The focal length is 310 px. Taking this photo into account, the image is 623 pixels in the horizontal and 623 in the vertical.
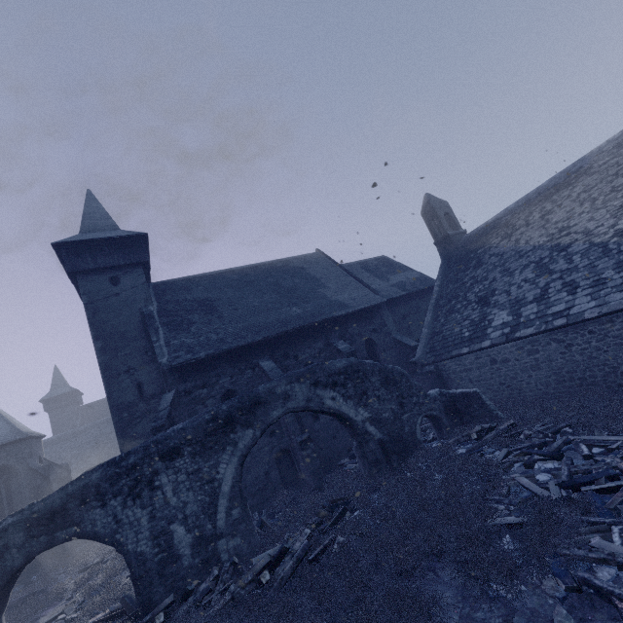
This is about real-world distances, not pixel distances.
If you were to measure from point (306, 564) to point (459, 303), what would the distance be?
46.8 ft

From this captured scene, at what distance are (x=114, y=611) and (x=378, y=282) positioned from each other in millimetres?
20235

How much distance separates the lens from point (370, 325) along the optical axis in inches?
751

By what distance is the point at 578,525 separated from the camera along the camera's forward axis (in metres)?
5.65

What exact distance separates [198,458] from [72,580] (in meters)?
12.0

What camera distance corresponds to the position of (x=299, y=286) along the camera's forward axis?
66.6 ft

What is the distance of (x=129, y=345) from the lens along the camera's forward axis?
1575cm

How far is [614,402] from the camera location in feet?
31.0

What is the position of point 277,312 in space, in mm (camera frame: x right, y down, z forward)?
(-1910, 83, 17719)

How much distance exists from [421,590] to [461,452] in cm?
553

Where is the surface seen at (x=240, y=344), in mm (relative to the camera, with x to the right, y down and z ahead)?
(-3361, 1553, 14836)

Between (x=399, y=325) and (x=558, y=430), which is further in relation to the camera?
(x=399, y=325)

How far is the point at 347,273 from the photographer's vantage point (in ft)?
73.6

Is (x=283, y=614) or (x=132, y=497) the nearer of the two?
(x=283, y=614)

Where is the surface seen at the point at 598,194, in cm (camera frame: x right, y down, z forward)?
(1170, -479, 1271)

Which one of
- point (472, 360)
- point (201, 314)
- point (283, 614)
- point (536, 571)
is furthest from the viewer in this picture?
point (201, 314)

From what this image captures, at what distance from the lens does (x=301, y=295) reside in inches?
767

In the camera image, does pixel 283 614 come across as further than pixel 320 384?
No

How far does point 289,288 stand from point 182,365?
8370mm

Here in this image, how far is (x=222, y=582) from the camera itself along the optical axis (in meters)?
8.14

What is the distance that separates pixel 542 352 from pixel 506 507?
24.4 ft

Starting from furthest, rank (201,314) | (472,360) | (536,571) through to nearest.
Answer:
(201,314)
(472,360)
(536,571)

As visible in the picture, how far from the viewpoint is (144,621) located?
7.62 meters
